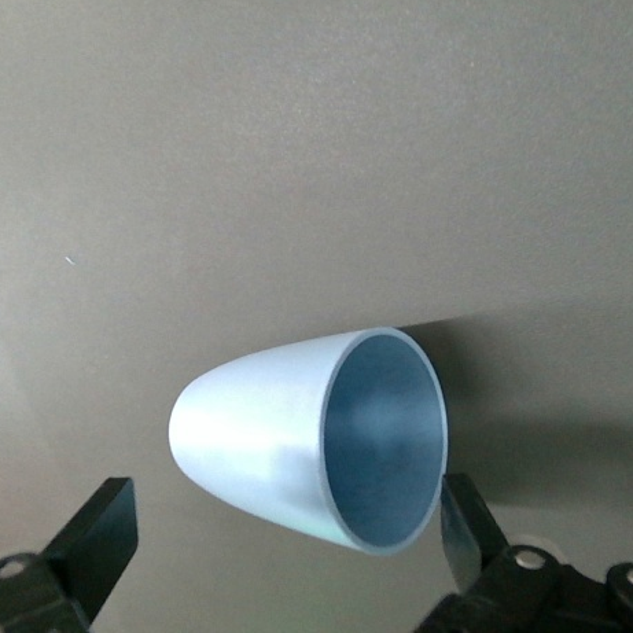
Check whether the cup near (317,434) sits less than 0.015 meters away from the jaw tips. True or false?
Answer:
false
